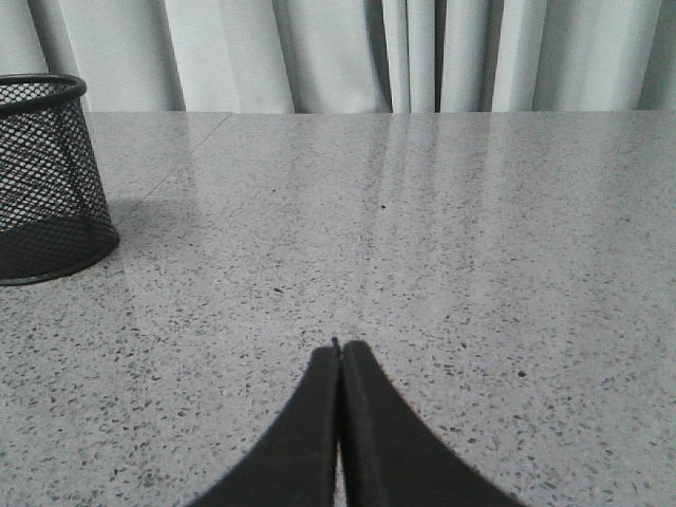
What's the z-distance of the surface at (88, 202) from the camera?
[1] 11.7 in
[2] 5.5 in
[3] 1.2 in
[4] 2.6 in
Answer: 1
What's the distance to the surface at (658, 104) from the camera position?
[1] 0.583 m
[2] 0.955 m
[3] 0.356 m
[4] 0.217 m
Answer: 1
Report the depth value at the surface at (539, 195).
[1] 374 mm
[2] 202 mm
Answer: 1
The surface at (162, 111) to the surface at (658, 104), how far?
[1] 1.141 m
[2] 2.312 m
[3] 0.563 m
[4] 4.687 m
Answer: 3
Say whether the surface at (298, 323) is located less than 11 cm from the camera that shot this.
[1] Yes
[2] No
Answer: 2
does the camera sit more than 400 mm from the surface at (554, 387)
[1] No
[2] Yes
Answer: 1
